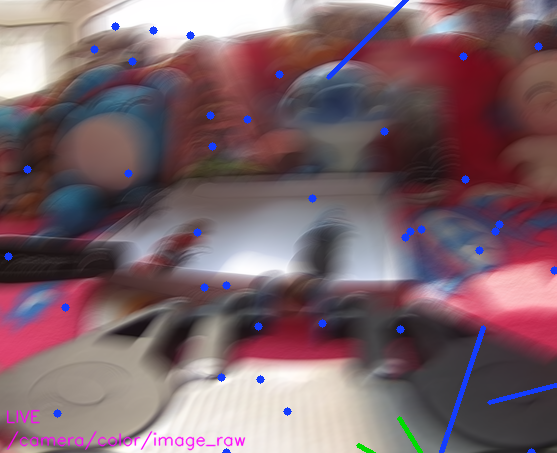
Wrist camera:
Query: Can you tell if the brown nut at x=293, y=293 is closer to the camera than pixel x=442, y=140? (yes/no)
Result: Yes
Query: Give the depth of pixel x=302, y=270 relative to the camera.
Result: 10.4 inches
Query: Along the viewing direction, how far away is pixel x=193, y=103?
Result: 16.2 inches
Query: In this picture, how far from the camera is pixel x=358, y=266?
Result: 10.7 inches
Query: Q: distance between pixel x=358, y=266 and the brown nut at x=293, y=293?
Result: 6.1 inches
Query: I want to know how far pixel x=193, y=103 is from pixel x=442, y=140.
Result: 15.2 inches
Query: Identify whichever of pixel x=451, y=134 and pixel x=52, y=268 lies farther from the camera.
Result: Pixel x=451, y=134
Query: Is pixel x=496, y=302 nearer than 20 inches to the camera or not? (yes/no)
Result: Yes
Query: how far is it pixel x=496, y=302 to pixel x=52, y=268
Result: 11.6 inches
